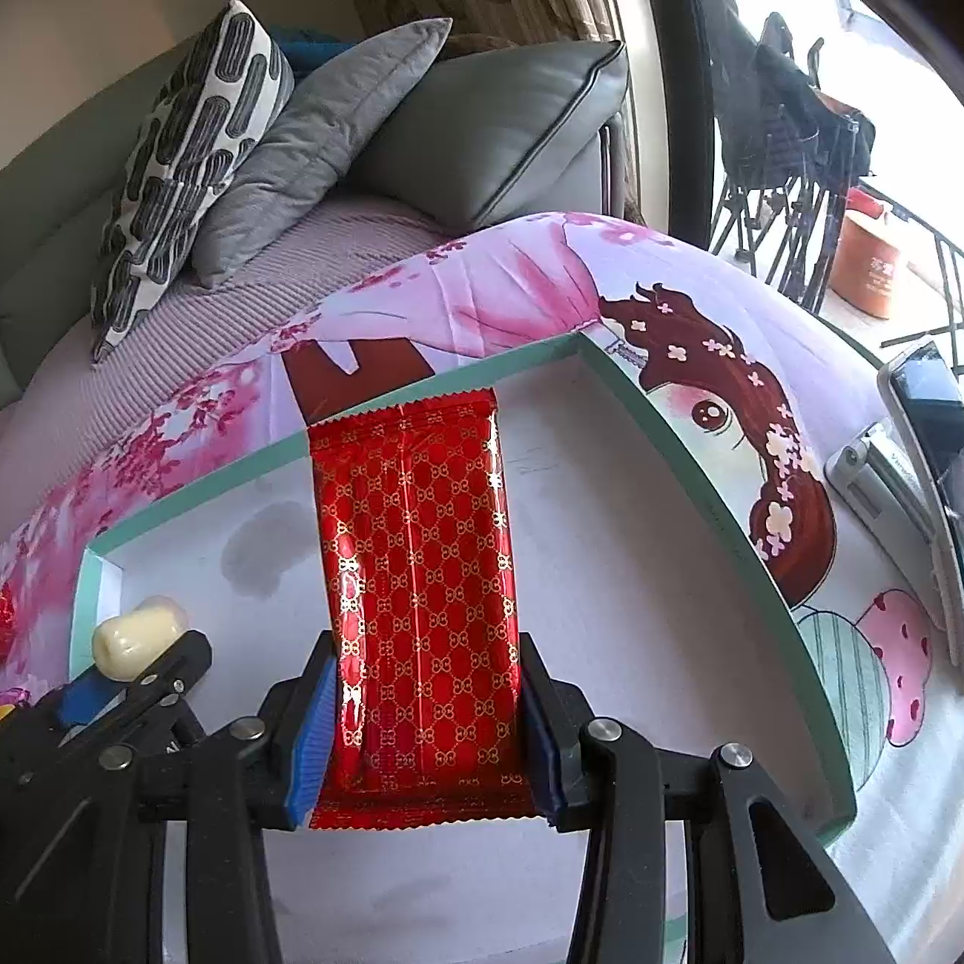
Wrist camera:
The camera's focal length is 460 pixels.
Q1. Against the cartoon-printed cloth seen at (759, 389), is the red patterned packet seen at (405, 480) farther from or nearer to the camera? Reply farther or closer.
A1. closer

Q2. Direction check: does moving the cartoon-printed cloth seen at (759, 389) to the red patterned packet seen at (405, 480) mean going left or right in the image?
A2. left

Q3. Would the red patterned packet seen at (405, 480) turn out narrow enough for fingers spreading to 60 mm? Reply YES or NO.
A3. YES

